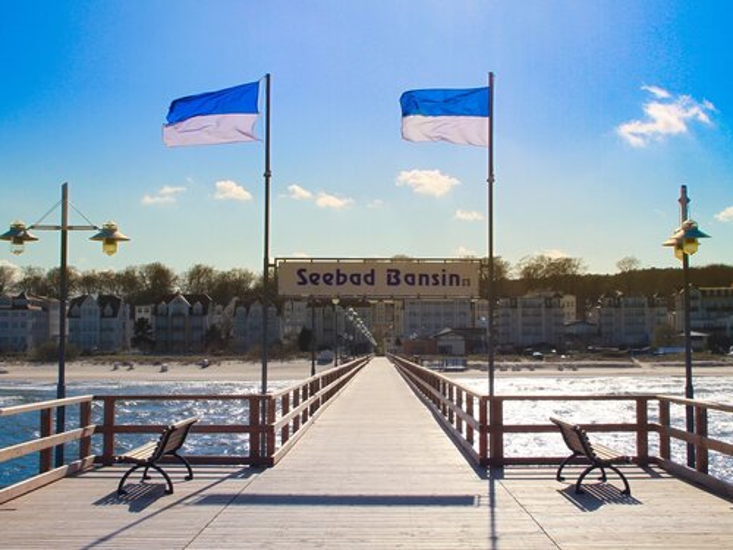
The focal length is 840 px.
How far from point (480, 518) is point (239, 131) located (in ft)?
25.4

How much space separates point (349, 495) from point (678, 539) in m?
3.64

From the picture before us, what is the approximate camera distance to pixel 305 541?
708 cm

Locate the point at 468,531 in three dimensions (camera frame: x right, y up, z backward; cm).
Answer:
(91, -229, -744)

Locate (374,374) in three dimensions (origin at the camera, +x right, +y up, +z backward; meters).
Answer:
(0.46, -5.62, -47.13)

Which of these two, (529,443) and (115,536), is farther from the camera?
(529,443)

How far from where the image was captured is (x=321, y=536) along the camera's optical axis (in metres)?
7.31

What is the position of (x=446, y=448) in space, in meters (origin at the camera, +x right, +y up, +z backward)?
(1.30, -2.82, -13.57)

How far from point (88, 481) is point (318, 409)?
33.2ft

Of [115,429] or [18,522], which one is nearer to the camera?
[18,522]

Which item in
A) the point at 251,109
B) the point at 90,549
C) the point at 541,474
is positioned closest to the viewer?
the point at 90,549

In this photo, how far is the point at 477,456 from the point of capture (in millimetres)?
11695

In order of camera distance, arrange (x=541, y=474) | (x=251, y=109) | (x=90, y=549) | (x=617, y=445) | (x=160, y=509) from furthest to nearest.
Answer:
(x=617, y=445) → (x=251, y=109) → (x=541, y=474) → (x=160, y=509) → (x=90, y=549)

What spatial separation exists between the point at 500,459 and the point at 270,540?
4770 millimetres

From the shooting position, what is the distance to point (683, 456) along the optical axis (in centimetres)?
2120

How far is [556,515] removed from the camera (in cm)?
808

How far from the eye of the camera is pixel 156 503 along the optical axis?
28.8ft

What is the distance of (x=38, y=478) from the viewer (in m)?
9.62

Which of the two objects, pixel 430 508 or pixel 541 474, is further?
pixel 541 474

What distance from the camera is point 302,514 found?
826 centimetres

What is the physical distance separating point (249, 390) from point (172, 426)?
177 feet

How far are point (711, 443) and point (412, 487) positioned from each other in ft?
11.0

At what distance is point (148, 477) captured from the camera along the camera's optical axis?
10329 mm
